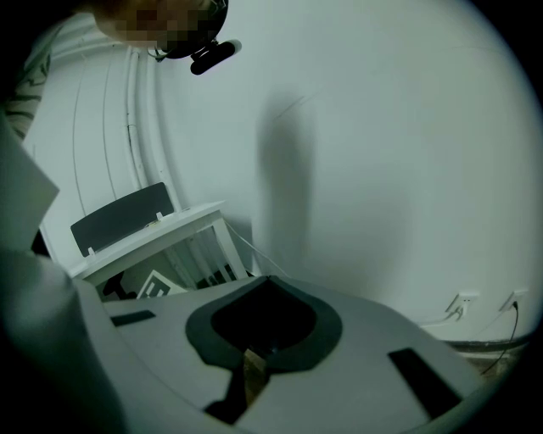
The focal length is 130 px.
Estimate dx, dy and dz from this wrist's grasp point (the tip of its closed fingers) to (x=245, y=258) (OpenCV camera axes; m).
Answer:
(-0.188, 0.264, 0.857)

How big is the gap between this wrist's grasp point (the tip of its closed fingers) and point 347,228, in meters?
0.32

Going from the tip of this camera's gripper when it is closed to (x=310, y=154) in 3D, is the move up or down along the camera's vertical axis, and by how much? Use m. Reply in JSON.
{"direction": "up", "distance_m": 0.221}

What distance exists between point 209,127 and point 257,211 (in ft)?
1.79

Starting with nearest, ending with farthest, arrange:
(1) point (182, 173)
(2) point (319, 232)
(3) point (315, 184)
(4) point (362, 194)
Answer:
(4) point (362, 194)
(3) point (315, 184)
(2) point (319, 232)
(1) point (182, 173)

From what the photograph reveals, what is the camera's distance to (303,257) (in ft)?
1.67

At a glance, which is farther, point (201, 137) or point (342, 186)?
point (201, 137)

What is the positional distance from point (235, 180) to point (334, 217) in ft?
1.58

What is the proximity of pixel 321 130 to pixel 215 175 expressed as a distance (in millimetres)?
674

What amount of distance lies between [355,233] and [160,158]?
122.1cm

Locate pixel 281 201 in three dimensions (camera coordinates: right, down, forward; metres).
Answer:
(0.038, -0.058, 0.463)

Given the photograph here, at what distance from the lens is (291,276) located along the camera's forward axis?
25.02 inches

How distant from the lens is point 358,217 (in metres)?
0.30

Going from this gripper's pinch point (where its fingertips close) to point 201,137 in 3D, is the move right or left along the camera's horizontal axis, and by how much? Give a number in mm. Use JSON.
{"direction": "left", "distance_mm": 432}

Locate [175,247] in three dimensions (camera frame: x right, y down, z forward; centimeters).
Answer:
(-75.6, 23.6, 87.1)

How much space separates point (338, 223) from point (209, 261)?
3.620ft

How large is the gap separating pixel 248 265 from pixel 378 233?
0.93 metres

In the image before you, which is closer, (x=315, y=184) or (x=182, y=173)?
(x=315, y=184)

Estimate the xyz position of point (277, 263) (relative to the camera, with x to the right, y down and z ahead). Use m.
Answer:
(0.037, 0.246, 0.666)

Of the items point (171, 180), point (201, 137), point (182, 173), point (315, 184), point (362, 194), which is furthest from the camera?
point (182, 173)

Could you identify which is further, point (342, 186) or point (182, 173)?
point (182, 173)

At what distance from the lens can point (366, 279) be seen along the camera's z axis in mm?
343

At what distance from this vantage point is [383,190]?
0.23m

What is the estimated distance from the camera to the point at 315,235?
42.2 centimetres

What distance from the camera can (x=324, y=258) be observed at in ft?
1.43

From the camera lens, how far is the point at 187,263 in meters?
0.95

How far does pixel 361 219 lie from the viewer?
0.29 m
